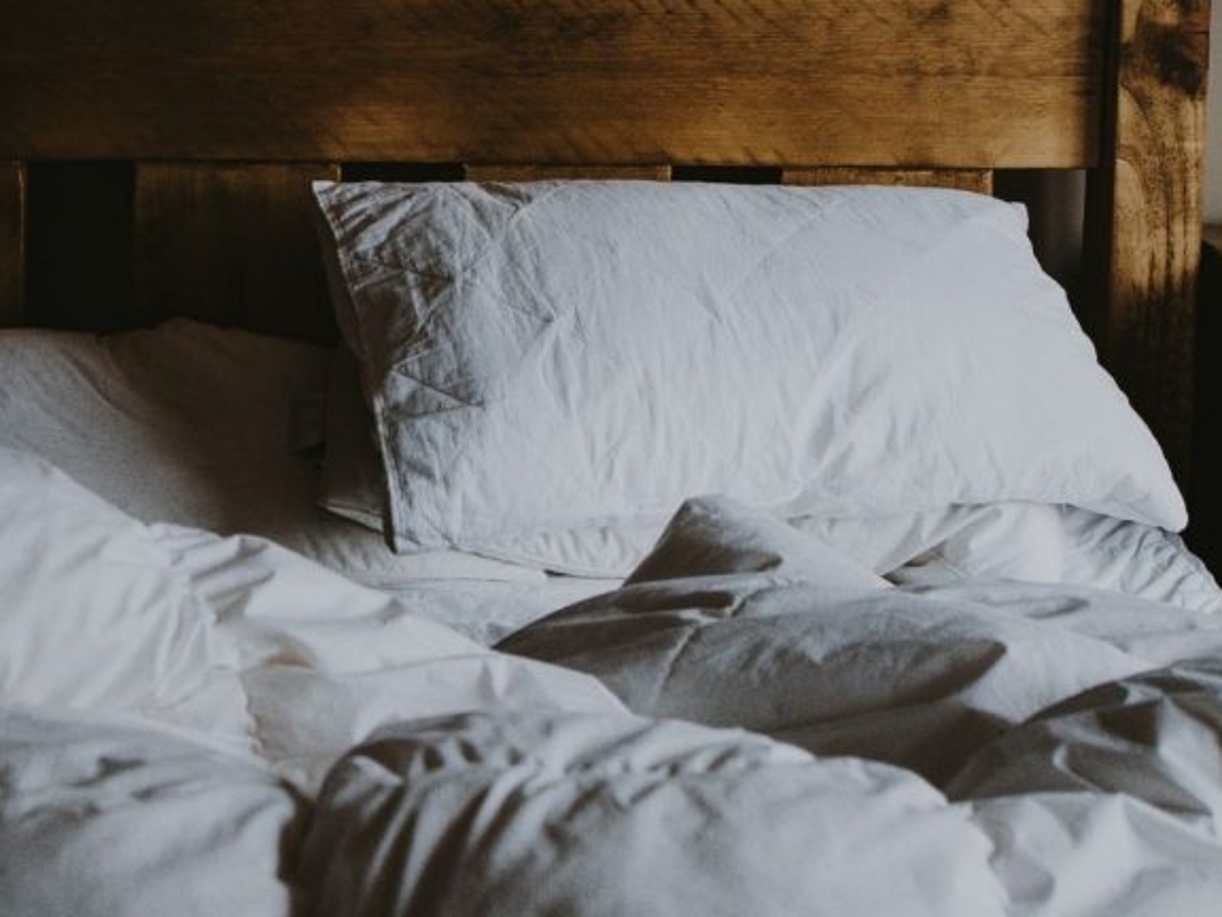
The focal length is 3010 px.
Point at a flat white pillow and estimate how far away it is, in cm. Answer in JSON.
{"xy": [718, 361], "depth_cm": 264.0}
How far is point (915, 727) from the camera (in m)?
1.873
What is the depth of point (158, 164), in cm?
297.5
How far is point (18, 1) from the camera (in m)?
2.948
